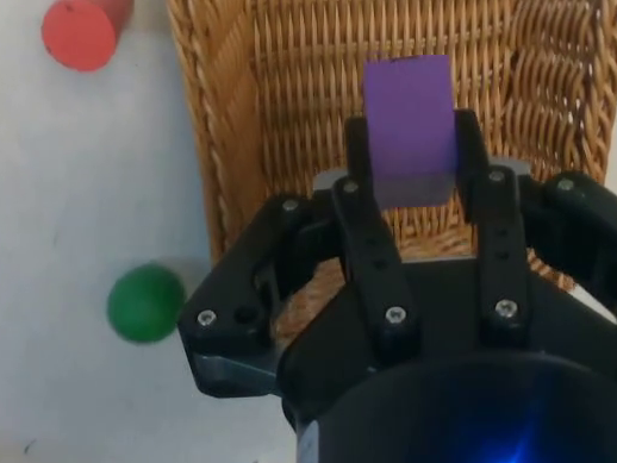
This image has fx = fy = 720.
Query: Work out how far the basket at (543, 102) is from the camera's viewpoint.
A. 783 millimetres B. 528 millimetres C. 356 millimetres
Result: C.
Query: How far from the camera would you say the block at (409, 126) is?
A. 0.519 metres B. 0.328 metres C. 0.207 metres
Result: C.
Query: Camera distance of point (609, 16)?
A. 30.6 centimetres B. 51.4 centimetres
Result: A.
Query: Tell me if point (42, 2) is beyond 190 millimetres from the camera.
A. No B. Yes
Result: B.
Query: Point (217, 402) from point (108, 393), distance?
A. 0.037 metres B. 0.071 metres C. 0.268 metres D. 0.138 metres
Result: B.
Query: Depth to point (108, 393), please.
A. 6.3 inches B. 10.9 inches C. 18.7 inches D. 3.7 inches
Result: C.
